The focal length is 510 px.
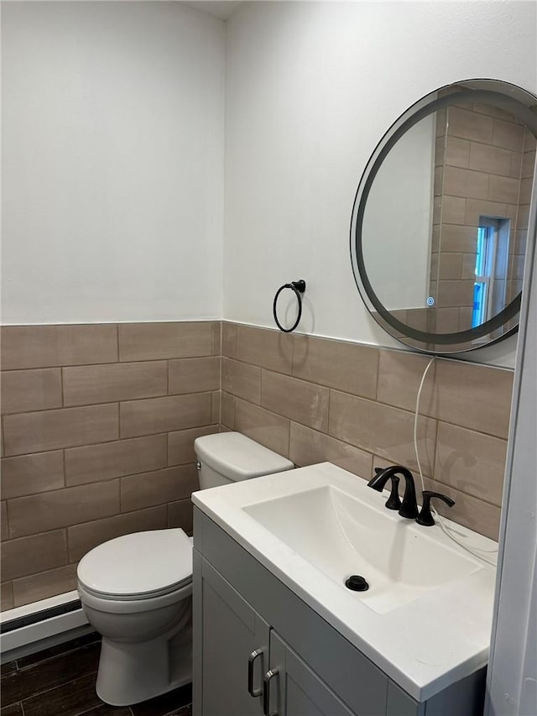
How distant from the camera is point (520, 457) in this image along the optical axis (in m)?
0.78

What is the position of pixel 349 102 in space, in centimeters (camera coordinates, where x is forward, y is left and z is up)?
(156, -25, 78)

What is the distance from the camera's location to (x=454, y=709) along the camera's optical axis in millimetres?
844

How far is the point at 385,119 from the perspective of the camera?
56.9 inches

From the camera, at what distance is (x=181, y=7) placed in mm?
2049

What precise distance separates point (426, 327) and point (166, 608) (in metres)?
1.24

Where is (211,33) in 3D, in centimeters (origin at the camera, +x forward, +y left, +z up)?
(214, 24, 137)

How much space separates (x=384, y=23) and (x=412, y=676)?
1.57 meters

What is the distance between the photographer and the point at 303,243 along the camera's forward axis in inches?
70.6

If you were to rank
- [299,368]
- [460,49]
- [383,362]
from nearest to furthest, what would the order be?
[460,49] < [383,362] < [299,368]

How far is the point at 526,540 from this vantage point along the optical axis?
77 centimetres

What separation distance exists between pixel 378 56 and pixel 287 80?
47 centimetres

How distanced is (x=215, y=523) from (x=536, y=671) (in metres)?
0.80

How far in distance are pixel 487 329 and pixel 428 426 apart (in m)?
0.31

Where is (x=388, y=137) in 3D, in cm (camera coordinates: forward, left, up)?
(142, -34, 62)

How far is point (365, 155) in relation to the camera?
1.52 m

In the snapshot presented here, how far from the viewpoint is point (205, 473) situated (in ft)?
6.59

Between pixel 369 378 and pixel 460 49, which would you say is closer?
pixel 460 49

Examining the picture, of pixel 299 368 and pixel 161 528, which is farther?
pixel 161 528

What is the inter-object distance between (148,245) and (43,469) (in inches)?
38.7

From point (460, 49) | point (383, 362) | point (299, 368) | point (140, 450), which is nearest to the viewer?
point (460, 49)

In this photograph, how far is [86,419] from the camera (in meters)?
2.03
